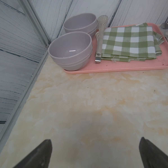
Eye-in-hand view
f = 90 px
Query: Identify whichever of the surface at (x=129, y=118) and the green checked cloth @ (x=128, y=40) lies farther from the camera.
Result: The green checked cloth @ (x=128, y=40) is the more distant one.
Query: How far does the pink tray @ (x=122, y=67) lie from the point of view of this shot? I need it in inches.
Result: 9.5 inches from the camera.
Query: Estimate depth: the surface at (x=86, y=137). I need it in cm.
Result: 17.1 centimeters or so.
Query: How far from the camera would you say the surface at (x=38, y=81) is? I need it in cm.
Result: About 29.4 centimeters.
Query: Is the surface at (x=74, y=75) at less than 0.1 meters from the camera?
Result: No.
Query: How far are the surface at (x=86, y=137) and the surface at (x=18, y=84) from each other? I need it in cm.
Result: Roughly 28.9 centimeters.
